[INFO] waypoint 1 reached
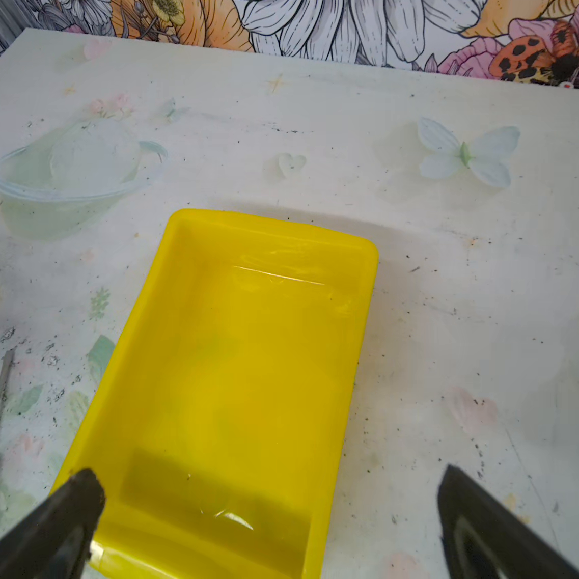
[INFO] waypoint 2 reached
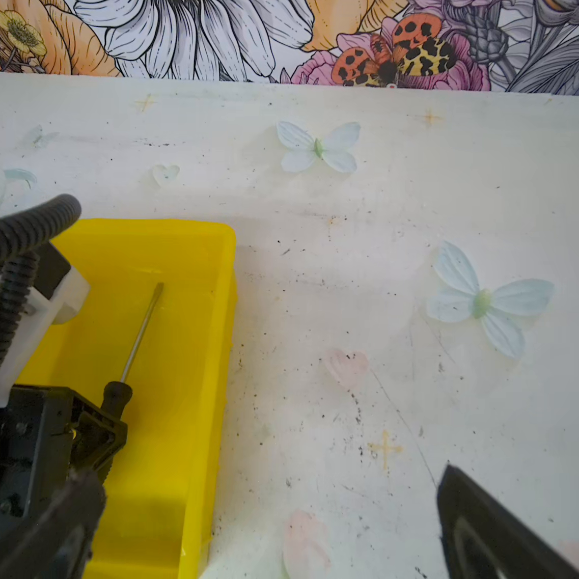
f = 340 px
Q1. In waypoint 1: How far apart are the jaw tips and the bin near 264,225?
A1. 21.7 cm

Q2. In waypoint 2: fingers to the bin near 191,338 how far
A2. 22.9 cm

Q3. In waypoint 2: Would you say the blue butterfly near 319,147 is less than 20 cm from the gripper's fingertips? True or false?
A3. false

